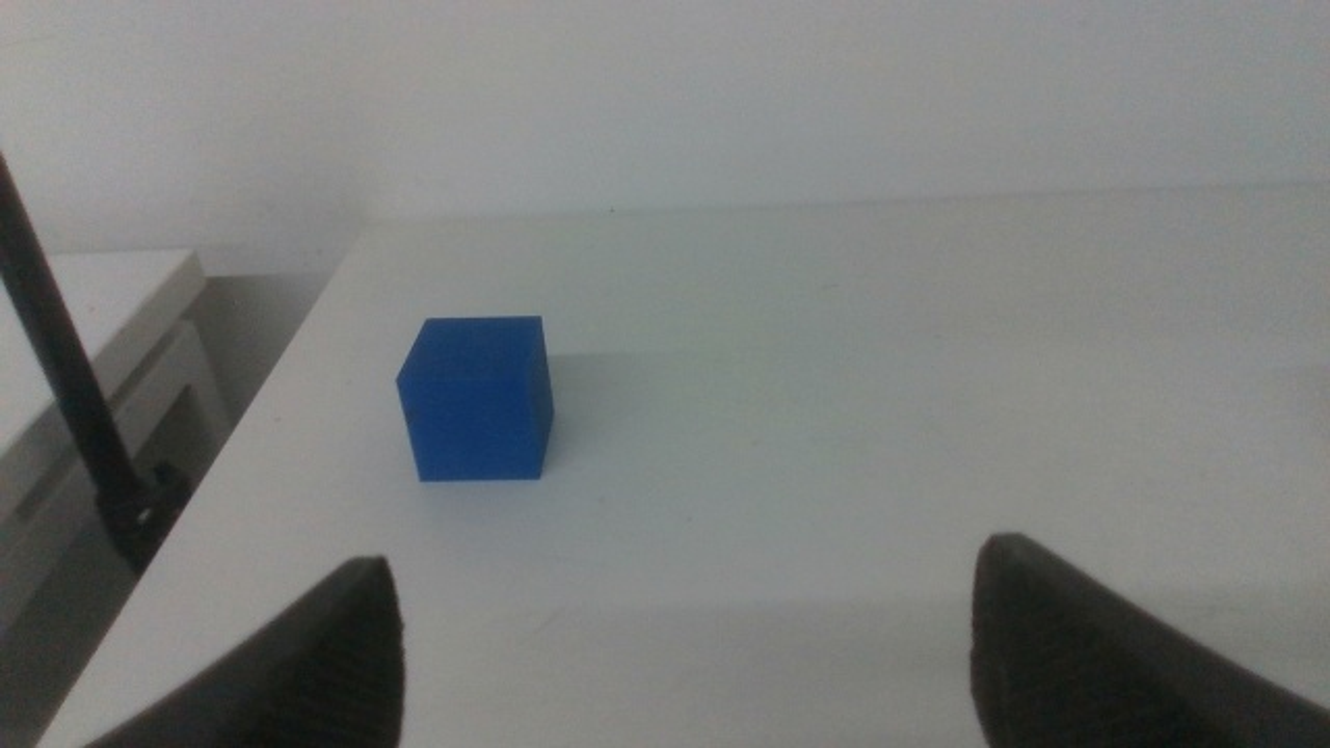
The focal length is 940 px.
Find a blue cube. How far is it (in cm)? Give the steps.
Location: (472, 377)
Endpoints: (473, 317), (476, 477)
Size in the image = √((476 - 473)² + (477 - 317)²) = 160 px
Real size ≈ 6.7 cm
Distance = focal length · real size / size in the image = 940 · 6.7 / 160 = 39.4 cm
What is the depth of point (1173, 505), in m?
0.360
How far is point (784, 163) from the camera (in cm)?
61.3
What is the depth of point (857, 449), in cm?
40.1
